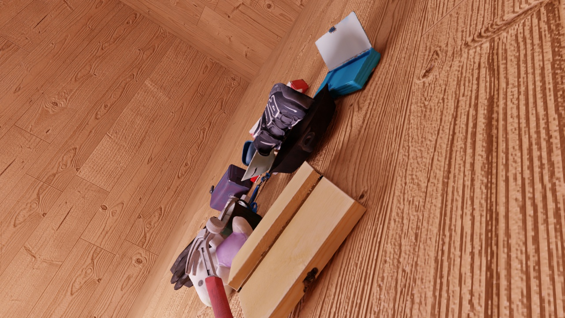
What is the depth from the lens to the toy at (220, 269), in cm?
90.2
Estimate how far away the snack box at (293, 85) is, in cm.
137.3
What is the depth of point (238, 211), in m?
0.959
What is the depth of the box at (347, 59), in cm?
95.0
